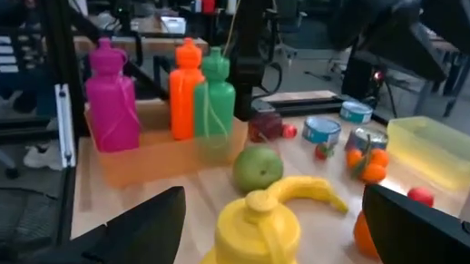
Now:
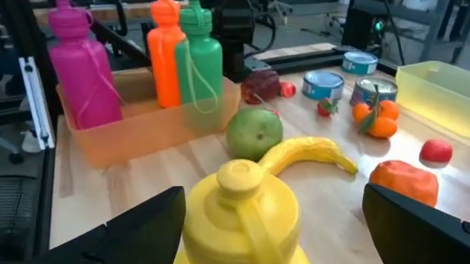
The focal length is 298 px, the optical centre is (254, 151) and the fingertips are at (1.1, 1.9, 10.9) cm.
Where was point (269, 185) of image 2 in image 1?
[279, 210]
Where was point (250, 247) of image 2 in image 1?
[267, 250]
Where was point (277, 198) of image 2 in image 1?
[285, 220]
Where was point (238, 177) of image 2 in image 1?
[260, 201]
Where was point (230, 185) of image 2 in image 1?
[254, 206]
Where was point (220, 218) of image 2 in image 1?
[245, 229]
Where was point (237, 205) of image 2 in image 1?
[258, 221]
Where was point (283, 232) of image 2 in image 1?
[288, 243]
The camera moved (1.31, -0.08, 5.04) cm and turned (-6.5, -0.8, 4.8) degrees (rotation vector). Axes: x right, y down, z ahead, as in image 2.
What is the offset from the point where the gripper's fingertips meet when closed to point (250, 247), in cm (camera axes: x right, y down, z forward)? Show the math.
In image 1: (267, 250)
Lens distortion: small
Without the rotation = (267, 250) rotated by (6.5, 0.8, -4.8) degrees = (277, 212)
Parallax in y = 212 - 247 = -35 px
Pixels from centre = 212 - 151 = 61 px
Depth = (focal length * move down - pixels from centre * move ahead) / parallax = (298 * (-0.08) - 61 * 5.04) / (-35) = (-23.84 - 307.44) / (-35) = -331.28 / (-35) = 9.5 cm
Right of the camera = (x - centre x) * depth / focal length = (250 - 254) * 9.5 / 298 = -0.1 cm
Down from the camera = (y - centre y) * depth / focal length = (247 - 151) * 9.5 / 298 = 3.1 cm
Offset = (right, down, depth) - fingertips = (-0.1, 3.1, 9.5) - (1.1, 1.9, 10.9) = (-1.2, 1.2, -1.4) cm
Between the fingers? yes
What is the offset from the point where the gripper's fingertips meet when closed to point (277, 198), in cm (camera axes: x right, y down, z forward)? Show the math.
In image 1: (285, 220)
Lens distortion: small
Without the rotation = (285, 220) rotated by (6.5, 0.8, -4.8) degrees = (293, 182)
Parallax in x = 293 - 277 = 16 px
Pixels from centre = 293 - 254 = 39 px
Depth = (focal length * move right - pixels from centre * move ahead) / parallax = (298 * 1.31 - 39 * 5.04) / 16 = (390.38 - 196.56) / 16 = 193.82 / 16 = 12.1 cm
Right of the camera = (x - centre x) * depth / focal length = (277 - 254) * 12.1 / 298 = 0.9 cm
Down from the camera = (y - centre y) * depth / focal length = (198 - 151) * 12.1 / 298 = 1.9 cm
Offset = (right, down, depth) - fingertips = (0.9, 1.9, 12.1) - (1.1, 1.9, 10.9) = (-0.2, 0.0, 1.2) cm
Between the fingers? maybe
